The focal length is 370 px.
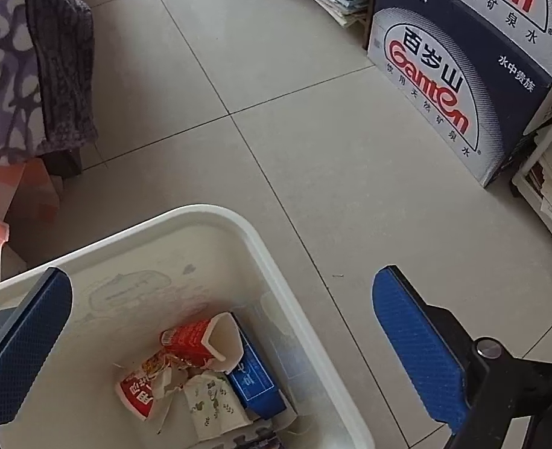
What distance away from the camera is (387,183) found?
1.873 feet

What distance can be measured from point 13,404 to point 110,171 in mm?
564

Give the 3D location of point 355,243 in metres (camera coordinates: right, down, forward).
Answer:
(0.114, 0.029, 0.525)

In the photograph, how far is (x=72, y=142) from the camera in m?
0.417

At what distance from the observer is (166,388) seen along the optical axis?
38.2cm

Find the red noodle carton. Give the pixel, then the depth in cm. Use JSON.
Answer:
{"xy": [190, 339], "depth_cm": 36.9}

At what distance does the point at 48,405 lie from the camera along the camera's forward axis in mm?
248

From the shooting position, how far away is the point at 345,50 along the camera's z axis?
715mm

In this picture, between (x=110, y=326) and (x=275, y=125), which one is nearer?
(x=110, y=326)

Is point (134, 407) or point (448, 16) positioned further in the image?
point (448, 16)

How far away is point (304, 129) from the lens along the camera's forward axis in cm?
61.6

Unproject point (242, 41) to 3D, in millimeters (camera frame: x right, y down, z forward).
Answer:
(-66, -389, 726)

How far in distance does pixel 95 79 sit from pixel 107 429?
667 millimetres

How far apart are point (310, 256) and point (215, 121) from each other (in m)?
0.288

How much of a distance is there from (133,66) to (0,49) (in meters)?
0.424

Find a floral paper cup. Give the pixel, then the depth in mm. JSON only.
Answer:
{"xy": [211, 398], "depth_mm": 385}

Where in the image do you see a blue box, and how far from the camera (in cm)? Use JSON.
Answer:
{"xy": [256, 377], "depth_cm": 38.8}

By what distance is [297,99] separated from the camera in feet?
2.123

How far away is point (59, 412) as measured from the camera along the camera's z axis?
0.853 feet

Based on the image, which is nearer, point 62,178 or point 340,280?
point 340,280
